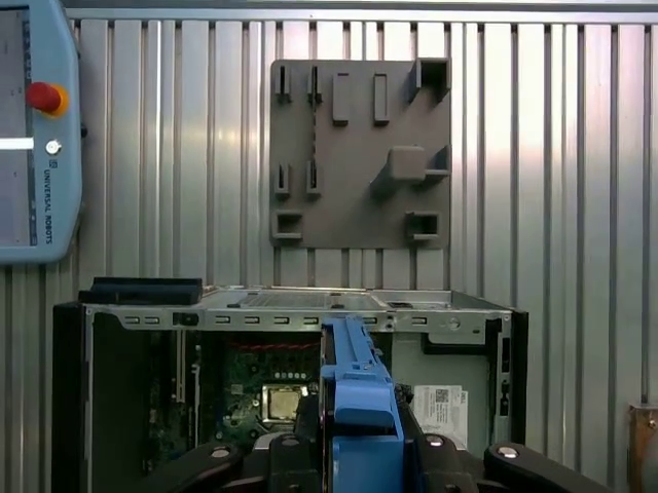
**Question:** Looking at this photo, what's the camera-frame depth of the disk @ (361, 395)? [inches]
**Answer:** 5.0 inches from the camera.

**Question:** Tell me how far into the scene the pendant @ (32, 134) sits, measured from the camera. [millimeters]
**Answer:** It's 435 millimeters away.

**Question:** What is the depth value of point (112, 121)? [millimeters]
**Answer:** Depth: 474 millimeters.

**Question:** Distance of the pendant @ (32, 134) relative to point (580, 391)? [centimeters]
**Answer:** Estimated: 68.8 centimeters.

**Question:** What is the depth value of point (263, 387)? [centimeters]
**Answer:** Point (263, 387) sits about 45.6 centimeters away.

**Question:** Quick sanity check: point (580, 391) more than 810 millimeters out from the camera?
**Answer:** No

